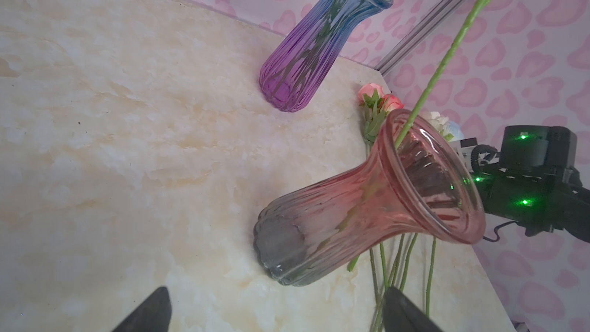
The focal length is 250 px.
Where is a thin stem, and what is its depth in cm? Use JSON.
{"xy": [433, 254], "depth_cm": 47.1}
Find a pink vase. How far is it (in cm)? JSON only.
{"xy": [411, 190], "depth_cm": 14.8}
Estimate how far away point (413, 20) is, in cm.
70.8
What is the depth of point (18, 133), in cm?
24.0
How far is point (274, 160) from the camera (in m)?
0.39
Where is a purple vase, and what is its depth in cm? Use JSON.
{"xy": [295, 70], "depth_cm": 40.3}
